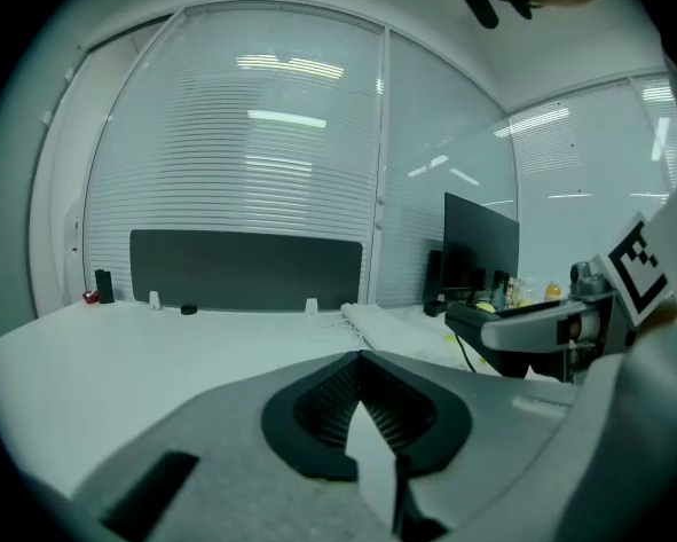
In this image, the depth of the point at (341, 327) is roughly 48.6 cm.
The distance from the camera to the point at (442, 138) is 64.3 cm.
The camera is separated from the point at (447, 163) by 66.8 cm.
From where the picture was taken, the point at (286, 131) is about 48.5 cm away.
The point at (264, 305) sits 52.0 cm from the camera.
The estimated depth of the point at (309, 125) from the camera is 50.0 cm.
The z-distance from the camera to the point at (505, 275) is 51.3 cm.
